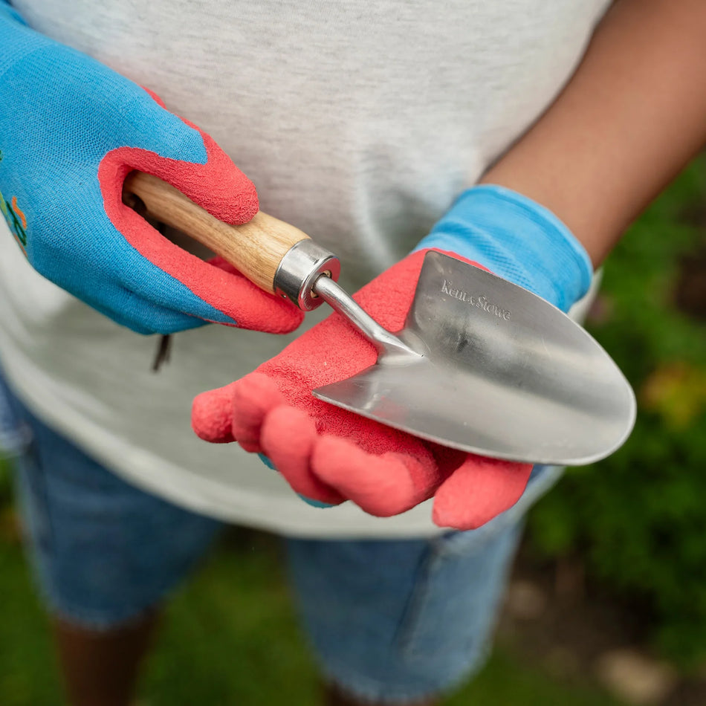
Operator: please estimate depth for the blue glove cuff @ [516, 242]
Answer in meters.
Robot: That's 0.535 m.
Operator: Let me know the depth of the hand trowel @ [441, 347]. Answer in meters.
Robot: Looks like 0.517 m.
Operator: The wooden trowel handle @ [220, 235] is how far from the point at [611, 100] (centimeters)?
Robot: Approximately 21.0 cm.
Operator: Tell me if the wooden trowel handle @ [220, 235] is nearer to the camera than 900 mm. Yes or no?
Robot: yes
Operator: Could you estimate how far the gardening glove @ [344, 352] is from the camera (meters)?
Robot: Somewhere near 0.522 m.
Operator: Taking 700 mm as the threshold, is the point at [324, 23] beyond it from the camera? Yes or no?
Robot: no
